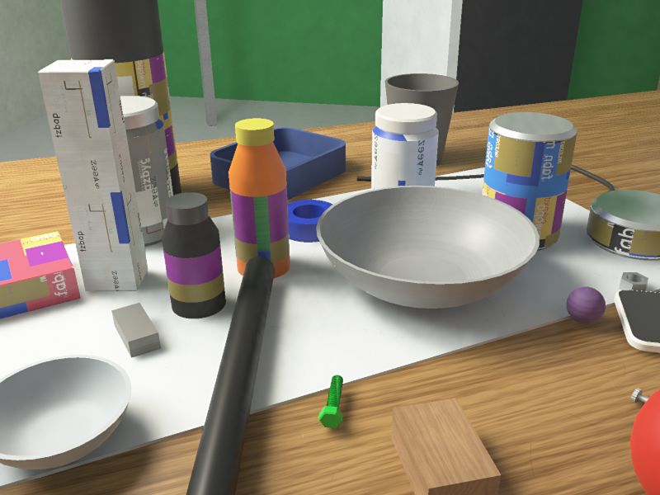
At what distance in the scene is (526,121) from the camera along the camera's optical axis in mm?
574

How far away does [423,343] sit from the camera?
0.471 meters

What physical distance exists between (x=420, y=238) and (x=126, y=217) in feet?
0.839

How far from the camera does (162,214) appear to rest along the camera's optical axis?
602 millimetres

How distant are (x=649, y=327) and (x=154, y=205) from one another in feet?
1.375

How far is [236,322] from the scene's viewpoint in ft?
1.495

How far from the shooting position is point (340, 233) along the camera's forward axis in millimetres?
564

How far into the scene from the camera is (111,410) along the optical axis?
0.398 metres

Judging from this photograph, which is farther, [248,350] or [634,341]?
[634,341]

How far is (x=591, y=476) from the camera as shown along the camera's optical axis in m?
0.364

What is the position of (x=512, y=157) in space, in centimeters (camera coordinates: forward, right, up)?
(55.5, 15.5, 7.7)

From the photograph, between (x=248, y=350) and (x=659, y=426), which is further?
(x=248, y=350)

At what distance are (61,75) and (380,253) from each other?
292mm

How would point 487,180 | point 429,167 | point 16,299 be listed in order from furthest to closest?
point 429,167 → point 487,180 → point 16,299

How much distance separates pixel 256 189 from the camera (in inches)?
20.25

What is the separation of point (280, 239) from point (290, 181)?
0.563ft

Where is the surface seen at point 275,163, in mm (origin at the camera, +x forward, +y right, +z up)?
(518, -43, 66)

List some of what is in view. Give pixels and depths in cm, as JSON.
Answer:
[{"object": "block", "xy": [136, 329], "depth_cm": 46.6}, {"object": "can", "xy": [531, 167], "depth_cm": 55.2}, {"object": "nut", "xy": [633, 281], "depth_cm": 52.5}]
